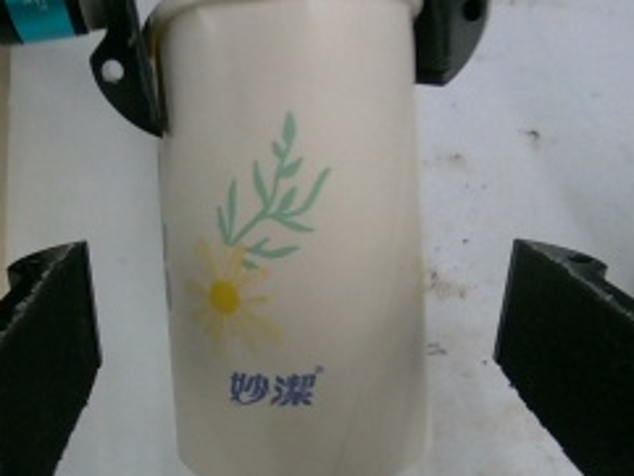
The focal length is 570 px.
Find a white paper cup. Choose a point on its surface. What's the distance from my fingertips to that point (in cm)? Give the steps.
Where the fingertips would meet: pixel (297, 340), depth ~ 11.2 cm
White paper cup: pixel (288, 180), depth ~ 8.2 cm
Ahead = object depth - fingertip depth = 8.2 - 11.2 = -3.0 cm
Right of the fingertips ~ -0.4 cm
Down from the fingertips ~ -2.5 cm
Distance = sqrt(ahead**2 + right**2 + down**2) = sqrt((-3.0)**2 + (-0.4)**2 + (-2.5)**2) = 3.9 cm
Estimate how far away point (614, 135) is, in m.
0.302
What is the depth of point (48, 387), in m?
0.081
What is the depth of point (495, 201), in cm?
27.0
